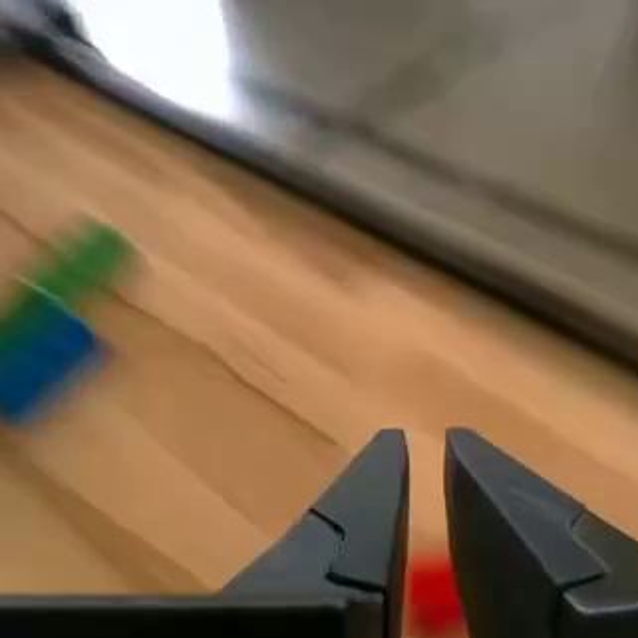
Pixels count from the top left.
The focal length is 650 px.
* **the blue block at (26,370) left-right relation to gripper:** Left.
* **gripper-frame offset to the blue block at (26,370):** 7.3 inches left, 2.6 inches down, 8.0 inches forward.
